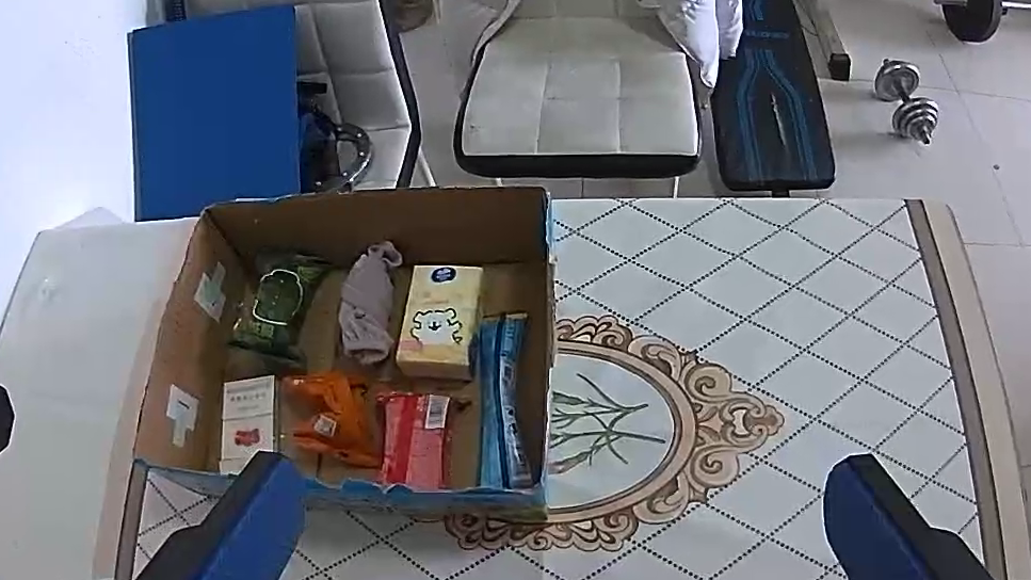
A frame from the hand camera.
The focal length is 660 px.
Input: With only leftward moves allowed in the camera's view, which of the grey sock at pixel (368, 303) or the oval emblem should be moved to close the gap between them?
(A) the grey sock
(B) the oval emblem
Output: (B)
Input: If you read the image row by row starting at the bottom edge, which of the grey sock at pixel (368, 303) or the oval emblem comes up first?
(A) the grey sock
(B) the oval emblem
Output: (B)
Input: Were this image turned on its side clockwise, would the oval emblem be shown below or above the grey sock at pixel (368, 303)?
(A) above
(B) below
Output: (B)
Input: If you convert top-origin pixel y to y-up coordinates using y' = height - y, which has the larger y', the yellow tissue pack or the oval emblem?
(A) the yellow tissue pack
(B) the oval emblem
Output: (A)
